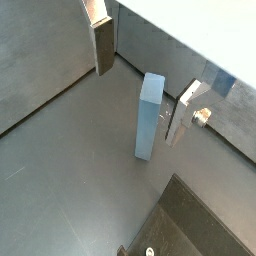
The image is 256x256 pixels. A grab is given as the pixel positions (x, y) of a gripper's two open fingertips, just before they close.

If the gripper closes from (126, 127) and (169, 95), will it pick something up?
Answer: Yes

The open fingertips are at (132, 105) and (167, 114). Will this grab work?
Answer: Yes

